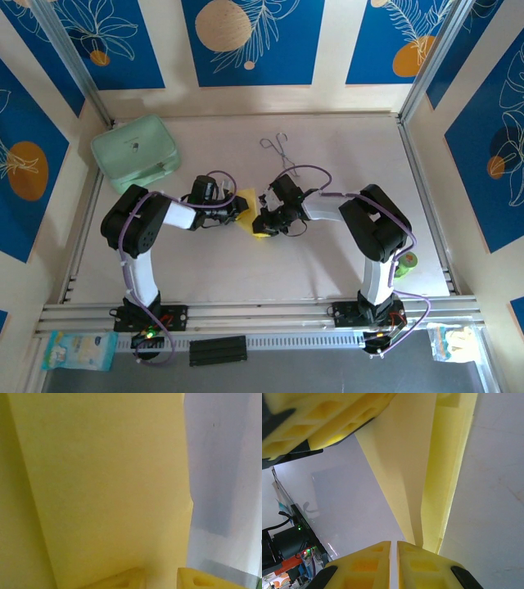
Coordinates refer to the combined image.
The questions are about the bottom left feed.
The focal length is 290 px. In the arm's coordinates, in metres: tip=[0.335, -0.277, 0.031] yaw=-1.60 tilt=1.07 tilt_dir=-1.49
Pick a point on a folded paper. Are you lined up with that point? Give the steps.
Folded paper: at (90, 448)
Spot straight below the gripper: (145, 576)
Gap right in the image ≈ -0.016 m
Gap up in the image ≈ 0.049 m
Image right, in the arm's axes = (cos(yaw), sin(yaw)) = (cos(-1.60), sin(-1.60)) = (-0.029, -1.000)
Image up, in the arm's axes = (-sin(yaw), cos(yaw)) = (1.000, -0.029)
Move = gap right · image right + gap up · image up = -0.016 · (-0.029, -1.000) + 0.049 · (1.000, -0.029) = (0.049, 0.015) m
New position = tip + move = (0.335, -0.277) + (0.049, 0.015) = (0.384, -0.262) m
Distance to move = √(0.049² + 0.015²) = 0.051 m
Lined up (within 0.02 m)? 0.051 ≥ 0.02, so no
